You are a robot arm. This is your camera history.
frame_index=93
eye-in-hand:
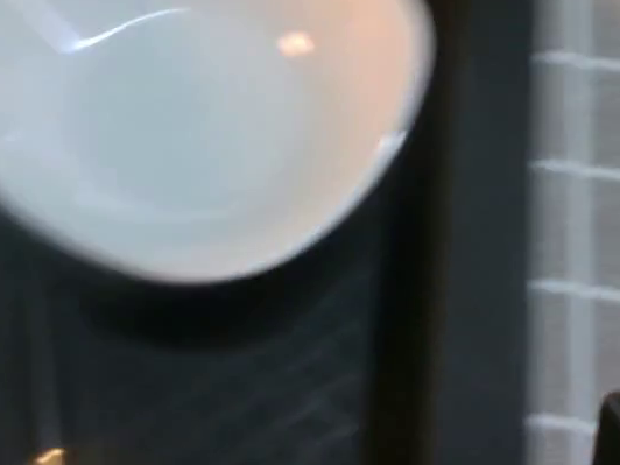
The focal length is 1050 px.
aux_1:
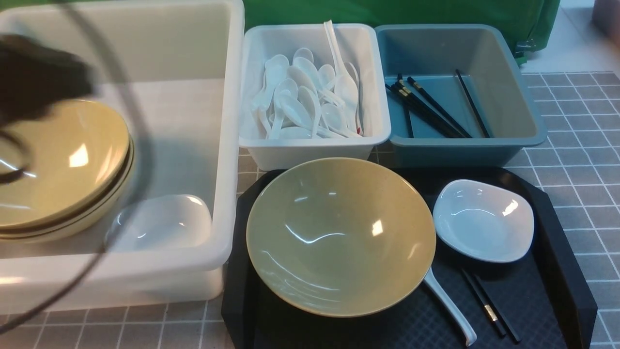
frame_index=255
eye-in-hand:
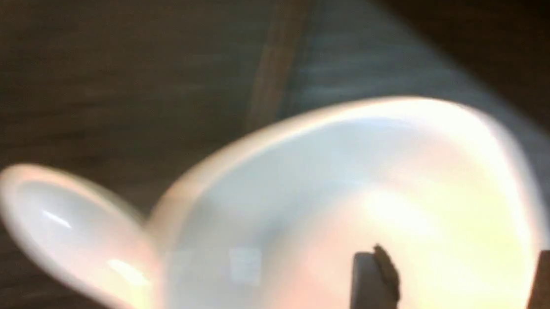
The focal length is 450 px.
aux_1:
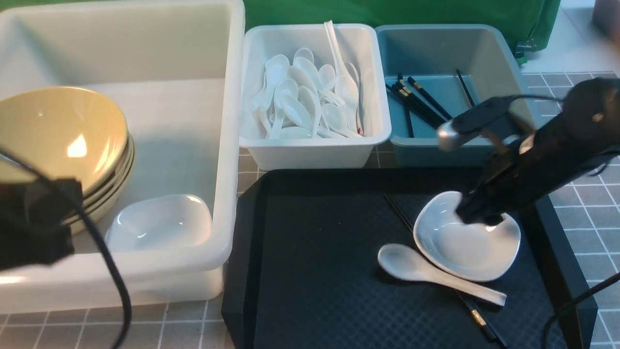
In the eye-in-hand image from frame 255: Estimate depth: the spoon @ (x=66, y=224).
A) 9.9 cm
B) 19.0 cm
B) 19.0 cm
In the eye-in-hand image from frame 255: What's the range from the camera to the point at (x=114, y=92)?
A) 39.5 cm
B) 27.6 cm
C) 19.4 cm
C) 19.4 cm
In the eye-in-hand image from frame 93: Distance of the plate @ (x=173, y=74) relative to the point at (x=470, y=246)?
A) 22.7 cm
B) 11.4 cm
B) 11.4 cm
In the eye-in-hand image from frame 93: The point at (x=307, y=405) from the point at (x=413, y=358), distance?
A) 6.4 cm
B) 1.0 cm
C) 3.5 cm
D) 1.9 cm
C) 3.5 cm
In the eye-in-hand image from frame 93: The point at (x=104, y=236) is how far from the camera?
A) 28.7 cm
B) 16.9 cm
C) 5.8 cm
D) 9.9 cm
A) 28.7 cm
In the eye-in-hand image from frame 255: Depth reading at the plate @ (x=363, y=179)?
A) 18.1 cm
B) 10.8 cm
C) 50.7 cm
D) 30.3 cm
A) 18.1 cm
